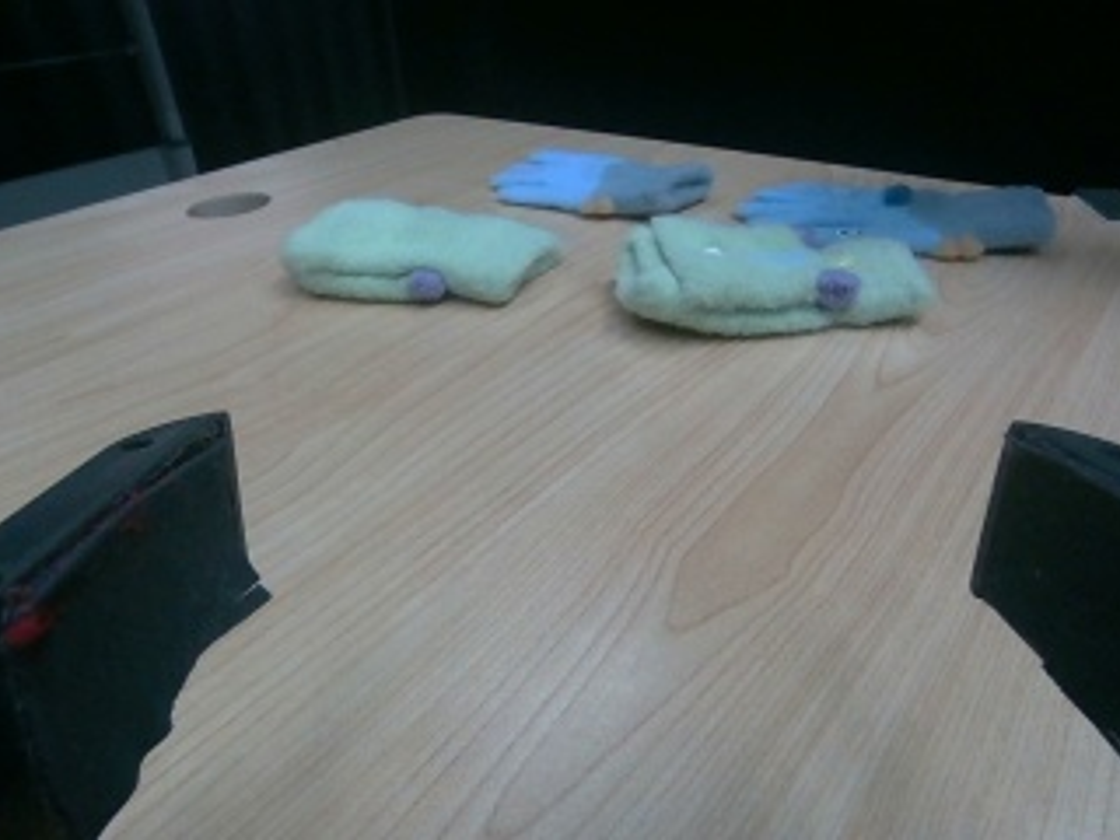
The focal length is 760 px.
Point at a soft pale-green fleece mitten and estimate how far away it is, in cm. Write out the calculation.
Position in the image: (393, 253)
Edges: (285, 244), (558, 261)
Apparent span = sqrt((558 - 285)^2 + (261 - 244)^2) = 274 px
Actual span ≈ 11.9 cm
Distance = focal length * actual span / apparent span = 760 * 11.9 / 274 = 33.0 cm
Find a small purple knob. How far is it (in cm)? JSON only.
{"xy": [841, 285], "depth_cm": 27.4}
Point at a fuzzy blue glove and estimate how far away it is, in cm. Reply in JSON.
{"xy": [953, 225], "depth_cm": 33.0}
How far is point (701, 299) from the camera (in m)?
0.269
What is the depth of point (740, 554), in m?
0.187
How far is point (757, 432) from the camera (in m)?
0.230
